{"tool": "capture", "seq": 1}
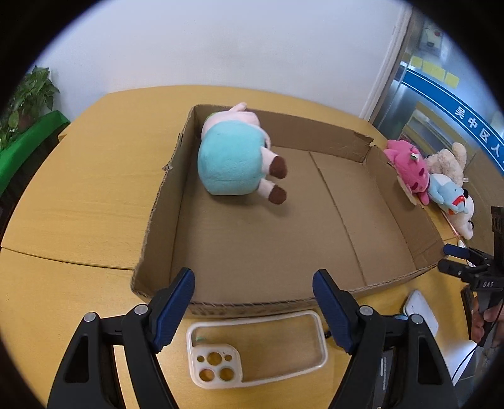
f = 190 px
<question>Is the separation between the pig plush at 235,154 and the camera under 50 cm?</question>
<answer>Yes</answer>
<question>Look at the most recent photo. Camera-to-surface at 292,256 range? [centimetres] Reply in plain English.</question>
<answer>The camera is 23.7 cm from the surface at 292,256.</answer>
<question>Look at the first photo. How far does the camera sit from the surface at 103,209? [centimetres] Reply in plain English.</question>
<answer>22.7 cm or so.</answer>
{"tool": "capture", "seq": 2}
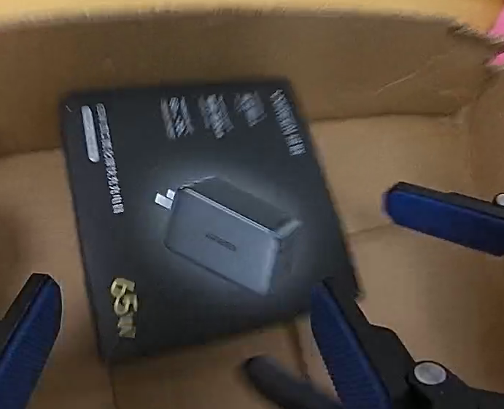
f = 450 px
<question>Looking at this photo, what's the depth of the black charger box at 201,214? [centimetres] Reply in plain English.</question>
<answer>About 15.8 cm from the camera.</answer>
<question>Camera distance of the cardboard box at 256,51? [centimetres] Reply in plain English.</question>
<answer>18.5 cm.</answer>
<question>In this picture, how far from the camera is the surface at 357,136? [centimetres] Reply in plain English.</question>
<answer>26.2 cm, roughly.</answer>
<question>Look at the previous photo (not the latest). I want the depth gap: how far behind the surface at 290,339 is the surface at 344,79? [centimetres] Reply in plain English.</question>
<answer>Depth difference is 51.0 cm.</answer>
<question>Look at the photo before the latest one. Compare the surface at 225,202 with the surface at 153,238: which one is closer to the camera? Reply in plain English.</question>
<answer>The nearer one is the surface at 153,238.</answer>
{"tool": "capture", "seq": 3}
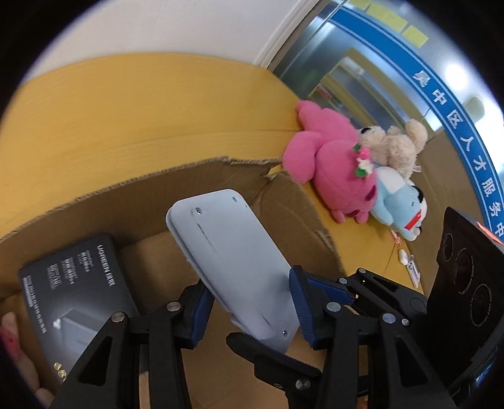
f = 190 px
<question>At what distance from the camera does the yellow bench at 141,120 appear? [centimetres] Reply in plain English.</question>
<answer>The yellow bench at 141,120 sits about 22.5 cm away.</answer>
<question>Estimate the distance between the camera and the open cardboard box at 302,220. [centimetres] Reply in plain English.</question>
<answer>I'd say 19.2 cm.</answer>
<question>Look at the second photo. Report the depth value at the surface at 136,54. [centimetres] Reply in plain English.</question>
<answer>Estimated at 16.1 cm.</answer>
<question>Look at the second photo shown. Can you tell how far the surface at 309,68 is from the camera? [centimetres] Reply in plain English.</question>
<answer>21.1 cm, roughly.</answer>
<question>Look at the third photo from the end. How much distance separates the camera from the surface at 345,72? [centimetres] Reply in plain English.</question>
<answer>Roughly 65.4 cm from the viewpoint.</answer>
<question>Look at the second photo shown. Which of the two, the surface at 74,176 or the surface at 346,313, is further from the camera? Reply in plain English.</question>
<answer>Looks like the surface at 74,176.</answer>
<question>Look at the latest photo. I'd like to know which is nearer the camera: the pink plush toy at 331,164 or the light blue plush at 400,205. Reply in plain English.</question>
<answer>the pink plush toy</answer>
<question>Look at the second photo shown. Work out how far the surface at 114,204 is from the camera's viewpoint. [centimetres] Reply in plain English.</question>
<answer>I'd estimate 15.0 cm.</answer>
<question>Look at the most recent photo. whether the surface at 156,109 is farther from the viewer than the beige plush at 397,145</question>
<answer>No</answer>
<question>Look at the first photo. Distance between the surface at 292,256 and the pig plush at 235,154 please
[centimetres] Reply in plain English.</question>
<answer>It's about 14.3 cm.</answer>
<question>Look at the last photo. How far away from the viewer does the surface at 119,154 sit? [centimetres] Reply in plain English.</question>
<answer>The depth is 18.8 cm.</answer>
